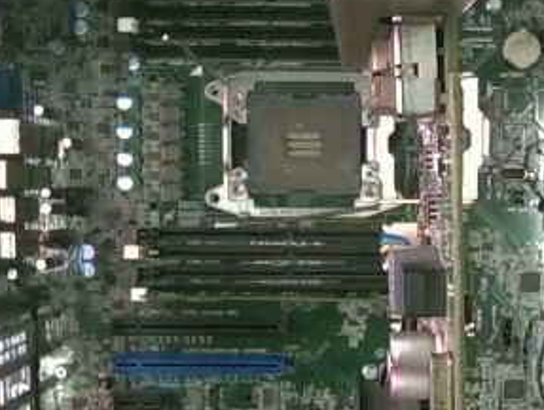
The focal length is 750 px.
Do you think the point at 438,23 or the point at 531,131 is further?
the point at 531,131

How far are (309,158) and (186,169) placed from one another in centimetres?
6.5

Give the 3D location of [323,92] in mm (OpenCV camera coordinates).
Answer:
(27, -59, 394)

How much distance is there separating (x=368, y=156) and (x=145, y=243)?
0.124 meters

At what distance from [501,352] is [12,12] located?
311 mm

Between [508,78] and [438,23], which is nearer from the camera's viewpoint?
[438,23]

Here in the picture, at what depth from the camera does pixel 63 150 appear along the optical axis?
16.08 inches

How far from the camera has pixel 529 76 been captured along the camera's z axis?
384 millimetres

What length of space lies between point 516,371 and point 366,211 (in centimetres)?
11.8

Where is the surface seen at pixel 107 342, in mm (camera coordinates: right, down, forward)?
(-87, 74, 409)

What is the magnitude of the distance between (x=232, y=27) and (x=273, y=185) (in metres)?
0.084

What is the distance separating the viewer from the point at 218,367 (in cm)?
40.0

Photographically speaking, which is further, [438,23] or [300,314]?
[300,314]

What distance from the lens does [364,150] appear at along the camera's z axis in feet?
1.282

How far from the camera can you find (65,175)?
1.346ft

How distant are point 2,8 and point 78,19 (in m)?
0.037

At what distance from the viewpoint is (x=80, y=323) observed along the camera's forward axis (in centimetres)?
41.0

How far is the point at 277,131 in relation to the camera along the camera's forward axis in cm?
39.6

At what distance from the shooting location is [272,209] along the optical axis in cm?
39.7

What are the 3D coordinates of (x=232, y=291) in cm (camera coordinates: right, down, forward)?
(-2.0, 4.6, 39.9)

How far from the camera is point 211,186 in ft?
1.316
